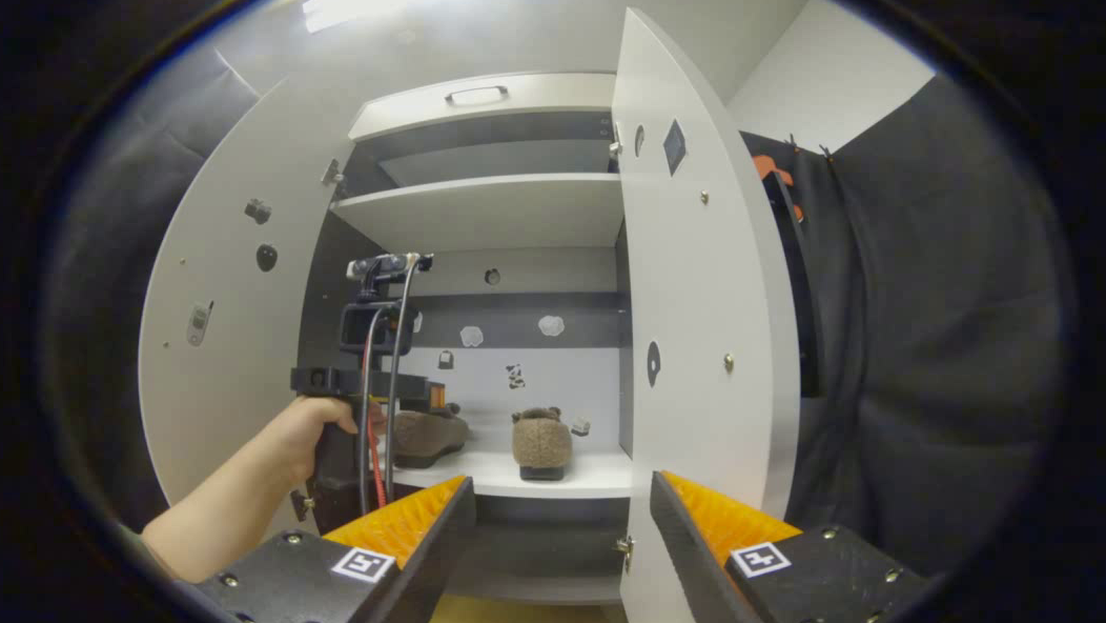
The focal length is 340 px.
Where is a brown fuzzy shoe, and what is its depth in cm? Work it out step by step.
Position in the image: (541, 439)
Edges: (512, 443), (571, 443)
Size in pixels = 571 - 512 = 59 px
True size ~ 7.1 cm
Distance = focal length * true size / size in pixels = 340 * 7.1 / 59 = 40.9 cm
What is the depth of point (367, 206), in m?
0.461
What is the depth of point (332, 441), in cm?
22.1
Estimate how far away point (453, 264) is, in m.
0.689
